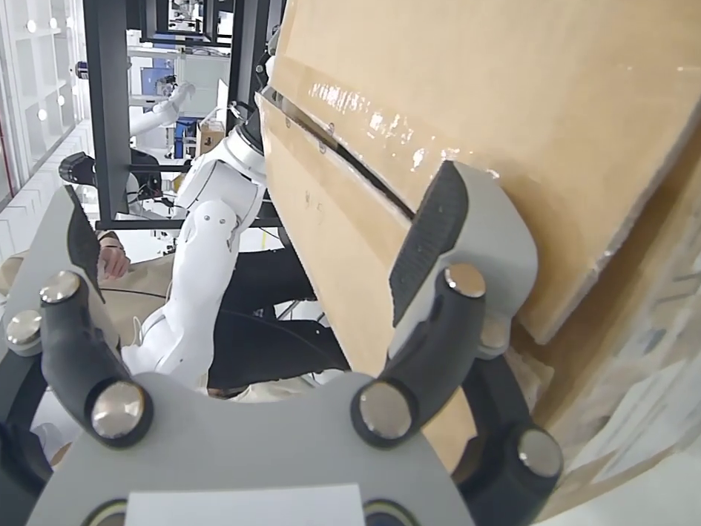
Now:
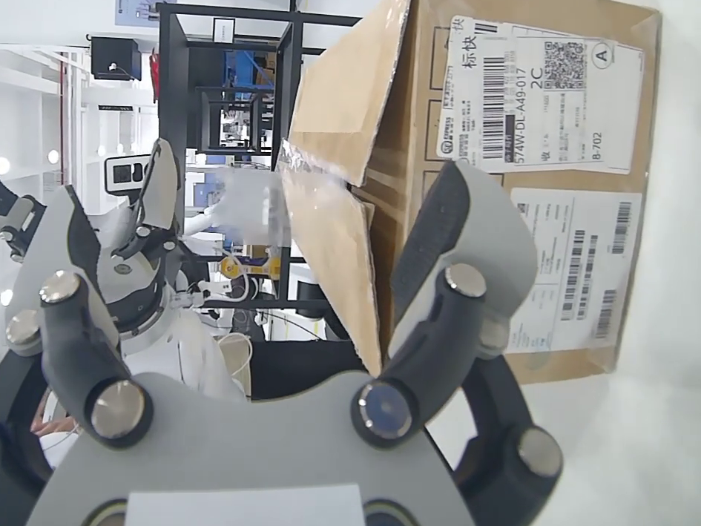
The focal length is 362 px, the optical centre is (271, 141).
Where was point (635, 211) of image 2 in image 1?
out of view
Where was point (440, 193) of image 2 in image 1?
on the gripper
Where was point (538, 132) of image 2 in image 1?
out of view
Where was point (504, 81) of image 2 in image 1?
out of view
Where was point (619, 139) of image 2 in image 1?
out of view
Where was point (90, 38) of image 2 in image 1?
out of view
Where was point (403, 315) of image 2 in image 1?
on the gripper
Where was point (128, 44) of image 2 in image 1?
out of view
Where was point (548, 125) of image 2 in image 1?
out of view
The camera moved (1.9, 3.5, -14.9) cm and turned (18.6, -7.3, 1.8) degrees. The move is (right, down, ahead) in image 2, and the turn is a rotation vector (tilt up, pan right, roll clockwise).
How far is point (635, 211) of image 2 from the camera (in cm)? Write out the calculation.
In image 1: out of view, so can't triangulate
Depth: about 20.5 cm
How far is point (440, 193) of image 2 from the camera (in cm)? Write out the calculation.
In image 1: it moves with the camera, so can't triangulate
Depth: about 9.3 cm
